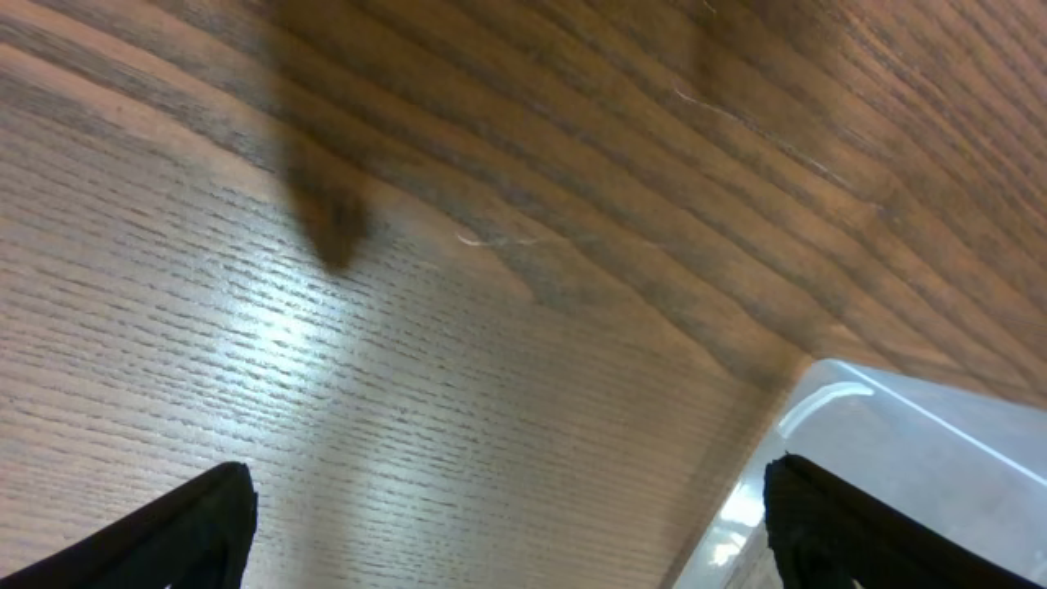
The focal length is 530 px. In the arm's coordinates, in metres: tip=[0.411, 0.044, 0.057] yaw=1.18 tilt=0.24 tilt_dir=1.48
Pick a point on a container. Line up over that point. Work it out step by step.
Container: at (916, 450)
Where the gripper would land: (472, 327)
Offset right in the picture: about 0.186 m
Offset up in the picture: about -0.076 m
Picture right, in the arm's axes = (cos(yaw), sin(yaw)) = (cos(1.18), sin(1.18)) = (0.381, 0.925)
Picture up, in the arm's axes = (-sin(yaw), cos(yaw)) = (-0.925, 0.381)
Move = offset right * picture right + offset up * picture up = 0.186 * (0.381, 0.925) + (-0.076) * (-0.925, 0.381) = (0.141, 0.143) m
Target = tip + move = (0.411, 0.044) + (0.141, 0.143) = (0.552, 0.187) m
Length of the move = sqrt(0.141^2 + 0.143^2) = 0.201 m
Lined up before moving (within 0.02 m)? 0.201 >= 0.02, so no
